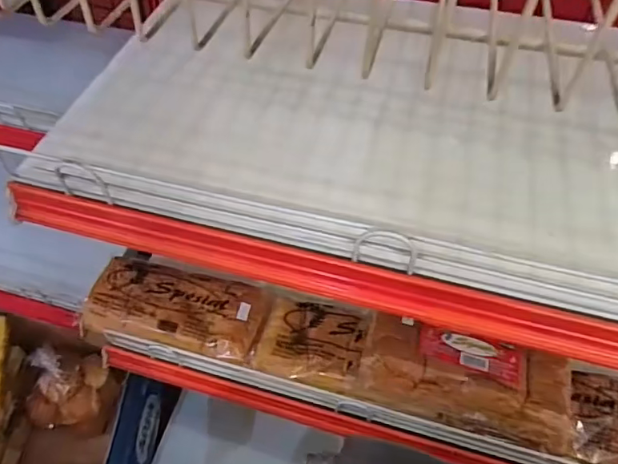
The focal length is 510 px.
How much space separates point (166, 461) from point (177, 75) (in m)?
0.753

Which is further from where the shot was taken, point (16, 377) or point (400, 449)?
point (16, 377)

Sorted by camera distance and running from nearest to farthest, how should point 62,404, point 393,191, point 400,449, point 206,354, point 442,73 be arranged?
1. point 400,449
2. point 393,191
3. point 442,73
4. point 206,354
5. point 62,404

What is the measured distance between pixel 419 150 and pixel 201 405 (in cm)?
76.7

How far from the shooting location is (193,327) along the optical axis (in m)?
0.613

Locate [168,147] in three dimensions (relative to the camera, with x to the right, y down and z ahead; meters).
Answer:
(-0.123, -0.073, 0.439)

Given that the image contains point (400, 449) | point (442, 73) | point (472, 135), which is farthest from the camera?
point (442, 73)

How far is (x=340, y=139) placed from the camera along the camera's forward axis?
46.2 cm

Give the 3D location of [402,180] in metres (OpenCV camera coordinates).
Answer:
(0.077, -0.043, 0.435)

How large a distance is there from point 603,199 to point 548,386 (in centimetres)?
20.7

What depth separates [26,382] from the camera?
3.006ft

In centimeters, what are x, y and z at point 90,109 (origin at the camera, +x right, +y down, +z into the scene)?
(-20.5, -11.5, 46.9)

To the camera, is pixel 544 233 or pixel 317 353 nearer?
pixel 544 233

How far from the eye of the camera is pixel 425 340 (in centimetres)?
55.9

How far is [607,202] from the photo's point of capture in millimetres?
433

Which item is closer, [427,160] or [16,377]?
[427,160]

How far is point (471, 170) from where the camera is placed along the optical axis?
1.480ft

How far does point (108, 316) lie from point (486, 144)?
0.472 m

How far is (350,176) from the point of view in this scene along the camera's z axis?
43.5 cm

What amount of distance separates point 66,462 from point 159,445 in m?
0.198

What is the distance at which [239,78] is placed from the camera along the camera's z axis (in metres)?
0.520

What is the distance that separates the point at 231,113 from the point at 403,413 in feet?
1.238

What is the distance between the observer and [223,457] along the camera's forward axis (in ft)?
3.117
